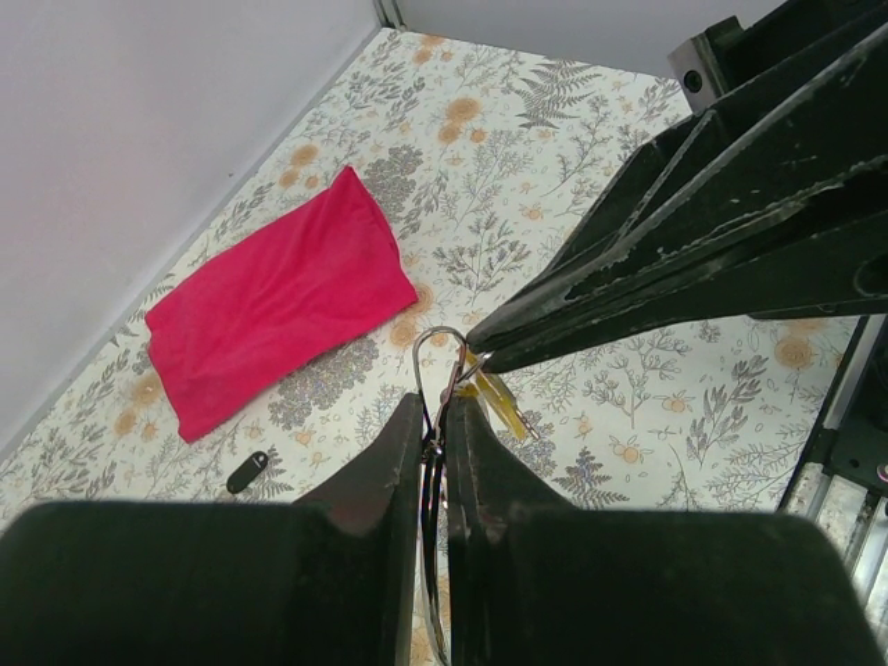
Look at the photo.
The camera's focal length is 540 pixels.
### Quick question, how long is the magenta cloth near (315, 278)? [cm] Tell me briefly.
Around 29.5 centimeters long.

